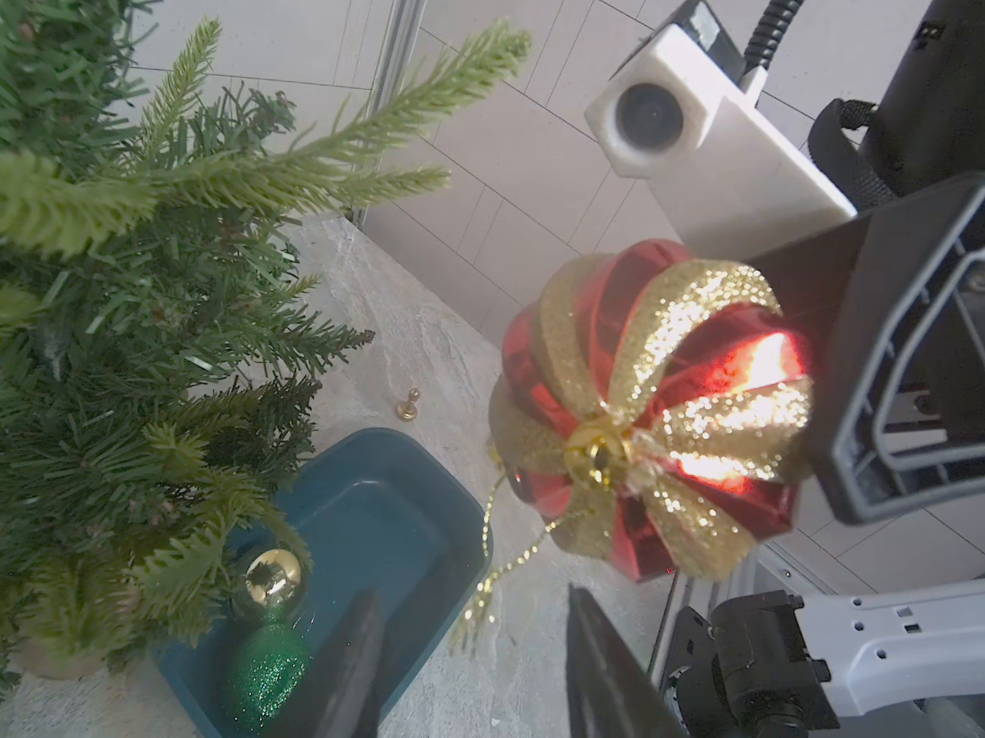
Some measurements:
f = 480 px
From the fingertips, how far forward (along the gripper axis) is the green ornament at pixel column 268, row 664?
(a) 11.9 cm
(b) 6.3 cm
(a)
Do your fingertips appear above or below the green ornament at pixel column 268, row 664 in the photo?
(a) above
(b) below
(a)
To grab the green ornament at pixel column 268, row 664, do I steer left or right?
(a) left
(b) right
(a)
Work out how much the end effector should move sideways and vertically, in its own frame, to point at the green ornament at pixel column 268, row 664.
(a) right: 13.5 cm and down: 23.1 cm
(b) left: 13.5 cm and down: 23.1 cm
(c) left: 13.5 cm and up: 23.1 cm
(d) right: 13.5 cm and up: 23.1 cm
(b)
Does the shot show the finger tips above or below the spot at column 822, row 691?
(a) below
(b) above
(b)
